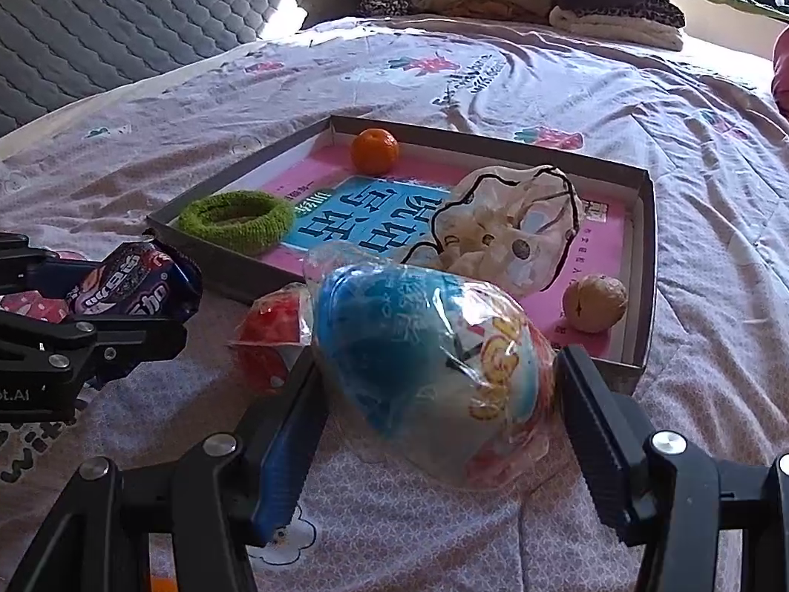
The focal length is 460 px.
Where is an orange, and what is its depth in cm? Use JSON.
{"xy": [374, 150], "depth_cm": 37.3}
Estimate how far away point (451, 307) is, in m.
0.101
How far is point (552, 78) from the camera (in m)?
0.641
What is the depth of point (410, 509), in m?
0.148
